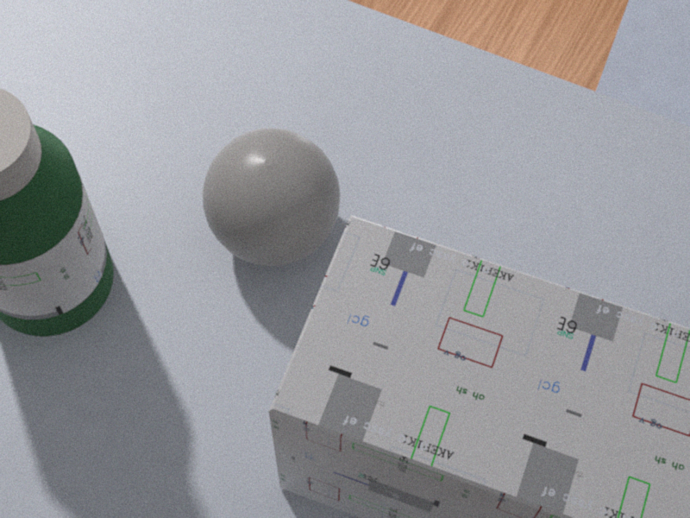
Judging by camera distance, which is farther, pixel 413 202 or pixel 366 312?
pixel 413 202

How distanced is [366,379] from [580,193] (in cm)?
14.9

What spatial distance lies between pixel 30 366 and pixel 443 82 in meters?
0.182

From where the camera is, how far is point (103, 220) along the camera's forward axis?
0.409 metres

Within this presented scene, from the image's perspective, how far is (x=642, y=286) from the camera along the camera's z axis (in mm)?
401

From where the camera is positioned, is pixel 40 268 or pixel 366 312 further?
pixel 40 268

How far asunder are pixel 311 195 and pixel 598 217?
4.30 inches

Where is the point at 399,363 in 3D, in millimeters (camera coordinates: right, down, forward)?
(14, 27, 304)

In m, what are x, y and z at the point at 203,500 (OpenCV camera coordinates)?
(-0.044, 0.076, 0.367)

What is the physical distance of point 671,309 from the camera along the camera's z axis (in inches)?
15.64

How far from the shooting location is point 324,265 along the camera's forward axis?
1.322 feet

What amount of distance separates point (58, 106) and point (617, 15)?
846mm

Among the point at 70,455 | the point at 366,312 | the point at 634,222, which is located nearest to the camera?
the point at 366,312

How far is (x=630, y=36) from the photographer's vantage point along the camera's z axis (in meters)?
0.653

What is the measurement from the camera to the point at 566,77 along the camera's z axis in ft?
3.708

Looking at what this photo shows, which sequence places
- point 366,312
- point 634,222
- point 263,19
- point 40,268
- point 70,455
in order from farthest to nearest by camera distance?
point 263,19
point 634,222
point 70,455
point 40,268
point 366,312

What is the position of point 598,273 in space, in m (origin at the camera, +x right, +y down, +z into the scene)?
(0.088, 0.005, 0.403)

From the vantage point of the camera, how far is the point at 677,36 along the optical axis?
1.966 ft

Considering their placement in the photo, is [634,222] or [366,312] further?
[634,222]

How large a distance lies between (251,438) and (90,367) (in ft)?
0.195

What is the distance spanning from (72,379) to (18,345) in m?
0.023

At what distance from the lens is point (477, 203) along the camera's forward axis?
0.414 m

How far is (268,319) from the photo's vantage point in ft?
1.292
